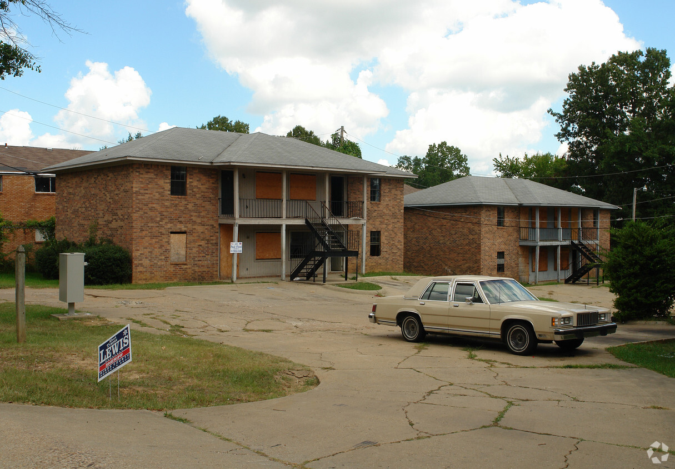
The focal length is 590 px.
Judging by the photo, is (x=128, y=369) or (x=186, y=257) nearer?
(x=128, y=369)

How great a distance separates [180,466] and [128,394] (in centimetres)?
327

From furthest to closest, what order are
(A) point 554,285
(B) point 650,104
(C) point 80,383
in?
1. (B) point 650,104
2. (A) point 554,285
3. (C) point 80,383

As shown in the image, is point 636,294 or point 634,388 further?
point 636,294

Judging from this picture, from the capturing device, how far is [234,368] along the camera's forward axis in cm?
959

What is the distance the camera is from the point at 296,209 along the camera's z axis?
3094 centimetres

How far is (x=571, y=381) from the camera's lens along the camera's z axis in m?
9.42

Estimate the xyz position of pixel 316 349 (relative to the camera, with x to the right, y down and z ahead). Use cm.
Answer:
(-44, 242, 1238)

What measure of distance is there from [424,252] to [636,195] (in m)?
25.5

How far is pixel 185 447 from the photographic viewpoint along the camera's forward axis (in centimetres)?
580

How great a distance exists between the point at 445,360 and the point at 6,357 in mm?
7632

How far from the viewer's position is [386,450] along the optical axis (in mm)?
5926

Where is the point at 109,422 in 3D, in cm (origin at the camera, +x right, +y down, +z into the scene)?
(-257, 212, 667)

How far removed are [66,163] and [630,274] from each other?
26.4 m

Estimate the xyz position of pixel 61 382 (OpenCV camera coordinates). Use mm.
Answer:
(-3880, 2085, 8312)

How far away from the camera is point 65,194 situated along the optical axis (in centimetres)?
3019

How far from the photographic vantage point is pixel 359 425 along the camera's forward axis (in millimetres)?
6852

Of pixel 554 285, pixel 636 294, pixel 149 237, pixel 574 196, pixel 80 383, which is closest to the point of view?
pixel 80 383

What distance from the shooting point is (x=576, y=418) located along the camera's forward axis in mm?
7215

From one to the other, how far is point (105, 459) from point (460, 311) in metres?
8.74

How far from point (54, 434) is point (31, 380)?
2.75m

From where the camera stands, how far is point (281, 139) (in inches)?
1331
